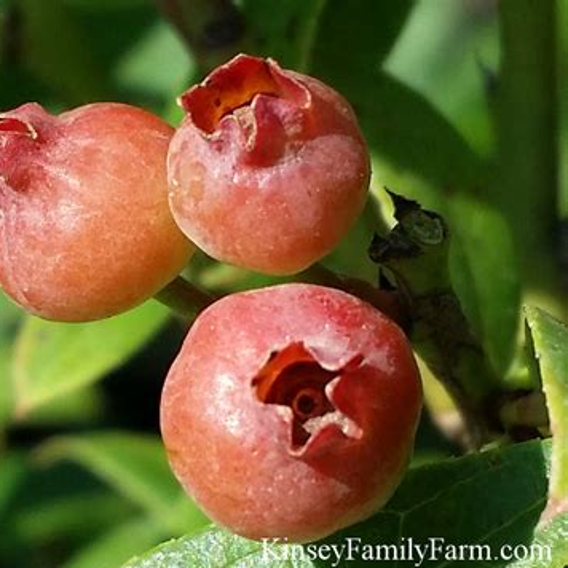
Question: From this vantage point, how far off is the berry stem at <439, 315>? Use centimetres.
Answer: 12.2 cm

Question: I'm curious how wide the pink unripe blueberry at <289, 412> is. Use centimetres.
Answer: 1.2 cm

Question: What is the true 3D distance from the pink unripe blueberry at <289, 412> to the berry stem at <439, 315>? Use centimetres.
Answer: 1.8 cm

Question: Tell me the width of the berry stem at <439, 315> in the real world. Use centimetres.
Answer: 0.3 cm

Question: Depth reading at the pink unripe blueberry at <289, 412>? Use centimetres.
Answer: 10.6 cm

